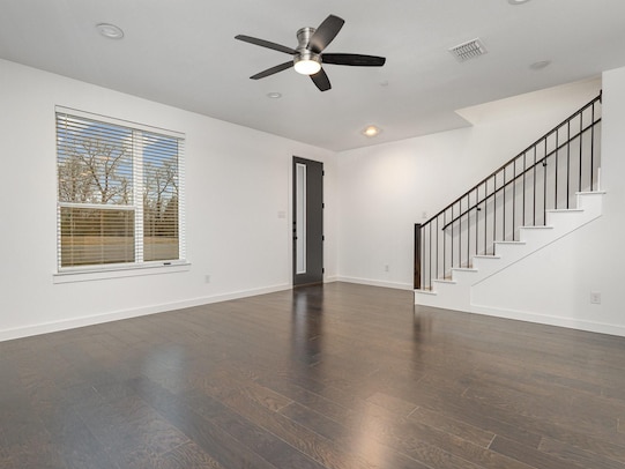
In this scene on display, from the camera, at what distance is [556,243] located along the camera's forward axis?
4300 millimetres

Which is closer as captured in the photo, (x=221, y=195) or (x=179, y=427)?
(x=179, y=427)

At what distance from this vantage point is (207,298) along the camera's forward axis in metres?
5.29

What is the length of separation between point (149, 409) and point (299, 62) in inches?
112

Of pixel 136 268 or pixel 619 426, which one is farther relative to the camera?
pixel 136 268

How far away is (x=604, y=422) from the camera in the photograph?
2.16 m

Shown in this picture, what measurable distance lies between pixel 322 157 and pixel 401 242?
2.50m

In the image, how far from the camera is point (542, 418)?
2.17 metres

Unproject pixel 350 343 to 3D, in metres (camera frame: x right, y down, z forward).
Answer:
(0.39, 1.12, 3.51)

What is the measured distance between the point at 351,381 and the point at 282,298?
321 cm

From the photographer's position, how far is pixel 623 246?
393 centimetres

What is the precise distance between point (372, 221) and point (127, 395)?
227 inches

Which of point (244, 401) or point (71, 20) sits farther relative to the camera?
point (71, 20)

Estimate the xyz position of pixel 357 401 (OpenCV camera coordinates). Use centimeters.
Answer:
(30, 114, 234)

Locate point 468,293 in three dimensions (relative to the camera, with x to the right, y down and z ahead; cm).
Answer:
(219, 84, 491)

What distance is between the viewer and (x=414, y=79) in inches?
161

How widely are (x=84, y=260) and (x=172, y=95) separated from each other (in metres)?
2.41

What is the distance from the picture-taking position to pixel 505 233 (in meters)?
5.65

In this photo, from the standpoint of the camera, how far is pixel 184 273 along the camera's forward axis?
198 inches

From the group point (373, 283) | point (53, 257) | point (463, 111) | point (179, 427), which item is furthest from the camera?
point (373, 283)

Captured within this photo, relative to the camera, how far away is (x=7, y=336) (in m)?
3.43

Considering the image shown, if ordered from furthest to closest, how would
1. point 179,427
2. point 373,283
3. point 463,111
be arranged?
point 373,283 → point 463,111 → point 179,427

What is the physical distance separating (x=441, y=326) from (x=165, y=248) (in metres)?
3.90
